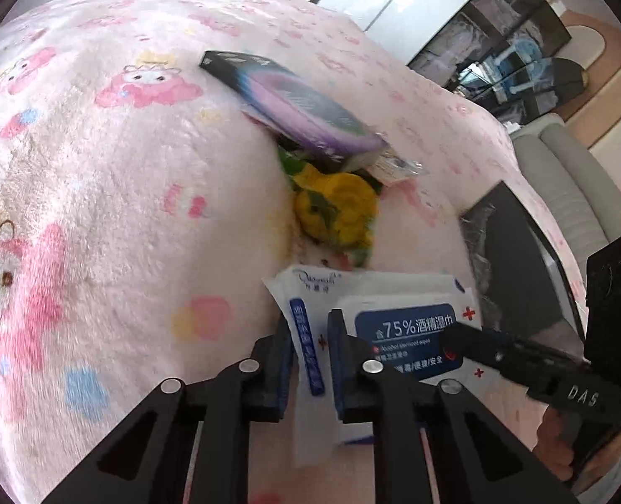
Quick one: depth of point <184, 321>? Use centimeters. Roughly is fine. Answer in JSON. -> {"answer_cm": 9}
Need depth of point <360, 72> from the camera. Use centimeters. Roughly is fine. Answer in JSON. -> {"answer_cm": 44}
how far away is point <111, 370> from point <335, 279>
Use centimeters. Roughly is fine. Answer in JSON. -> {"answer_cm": 11}
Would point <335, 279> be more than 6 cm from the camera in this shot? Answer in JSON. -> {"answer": true}
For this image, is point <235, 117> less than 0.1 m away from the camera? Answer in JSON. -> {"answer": false}
